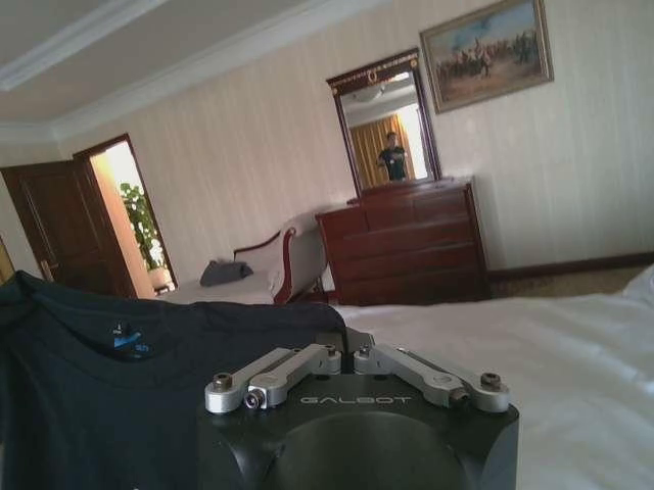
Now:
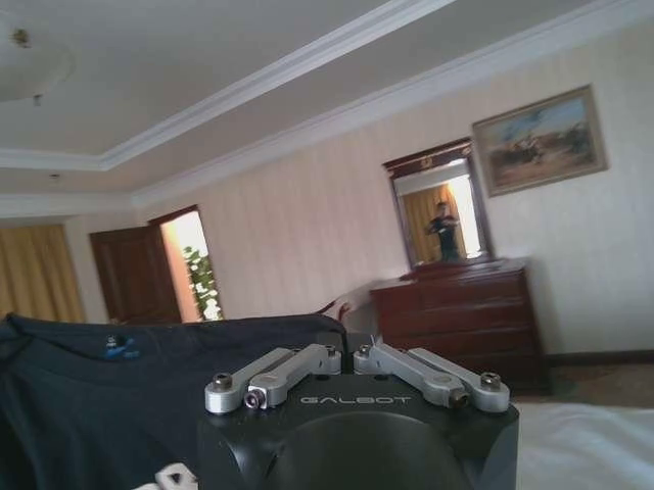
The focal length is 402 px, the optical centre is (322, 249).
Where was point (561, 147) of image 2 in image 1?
[509, 57]
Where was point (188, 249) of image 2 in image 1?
[126, 186]
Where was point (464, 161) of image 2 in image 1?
[411, 75]
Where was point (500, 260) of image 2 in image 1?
[446, 179]
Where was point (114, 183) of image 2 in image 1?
[25, 109]
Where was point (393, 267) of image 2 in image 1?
[340, 192]
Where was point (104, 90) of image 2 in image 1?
out of view
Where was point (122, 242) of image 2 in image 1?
[44, 178]
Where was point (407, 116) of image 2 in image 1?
[351, 26]
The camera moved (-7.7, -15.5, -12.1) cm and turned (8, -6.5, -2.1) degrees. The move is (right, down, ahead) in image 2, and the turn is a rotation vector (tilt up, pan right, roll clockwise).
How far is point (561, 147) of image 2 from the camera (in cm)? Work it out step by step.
In image 1: (509, 57)
Lens distortion: small
Corrected for the turn = (509, 57) rotated by (-8, 6.5, 2.1) degrees = (562, 120)
Parallax in y = 120 - 147 = -27 px
Pixels from centre = 120 - 249 = -129 px
Depth = (focal length × move down - pixels from centre × move ahead) / parallax = (402 × (-15.5) - (-129) × (-12.1)) / (-27) = (-6231 - 1560.9) / (-27) = -7791.9 / (-27) = 288.6 cm
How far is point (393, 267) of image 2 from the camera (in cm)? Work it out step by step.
In image 1: (340, 192)
Lens distortion: small
Corrected for the turn = (340, 192) rotated by (-8, 6.5, 2.1) degrees = (387, 250)
Parallax in y = 250 - 267 = -17 px
Pixels from centre = 250 - 249 = 1 px
Depth = (focal length × move down - pixels from centre × move ahead) / parallax = (402 × (-15.5) - 1 × (-12.1)) / (-17) = (-6231 - (-12.1)) / (-17) = -6218.9 / (-17) = 365.8 cm
